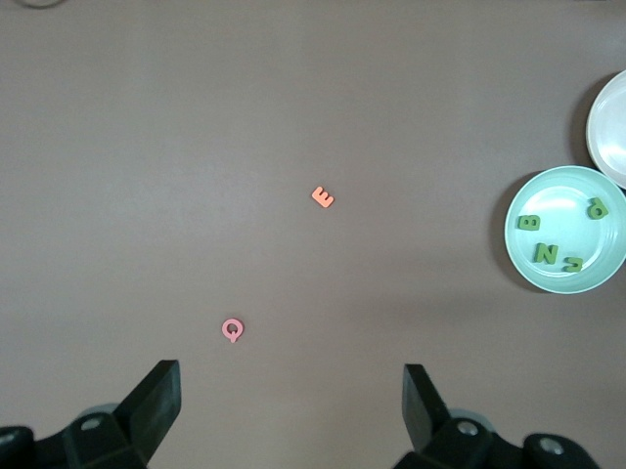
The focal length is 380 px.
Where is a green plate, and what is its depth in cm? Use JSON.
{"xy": [565, 217], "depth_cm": 60.1}
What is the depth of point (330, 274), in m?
0.612
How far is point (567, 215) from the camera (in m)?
0.600
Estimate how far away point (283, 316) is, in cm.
61.6
